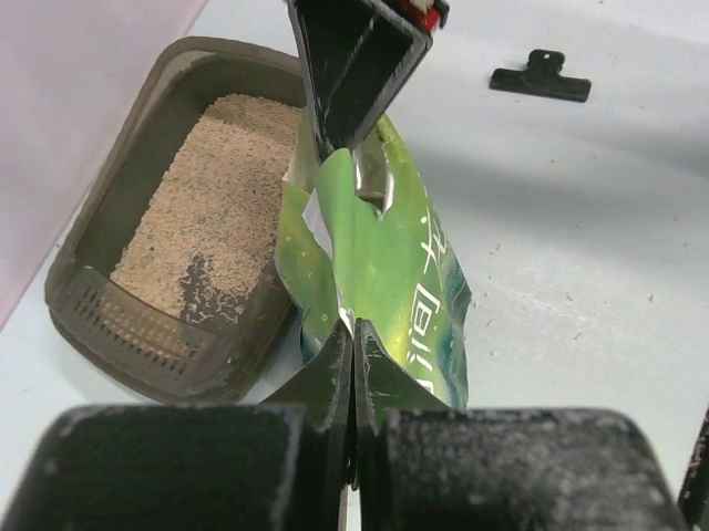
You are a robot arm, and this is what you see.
[request] I need to know: is the spot at pixel (533,469) nearer the camera than the spot at pixel (554,38) is?
[reply] Yep.
[request] how far is the spot at pixel (175,257) from the spot at pixel (624,408) in real life
In centimeters, please.
[reply] It comes to 47.2 centimeters.
[request] Range to the spot at pixel (334,379) in centimeters?
[reply] About 9.0 centimeters from the camera.
[request] So how far away from us is the spot at pixel (127,397) in this picture in centimeters?
[reply] Depth: 46.2 centimeters.
[request] For this image, determine the depth of the spot at pixel (175,257). In centimeters, please.
[reply] Somewhere near 49.0 centimeters.
[request] The spot at pixel (533,469) to the spot at pixel (334,379), how far in centimeters?
[reply] About 6.2 centimeters, straight-line.
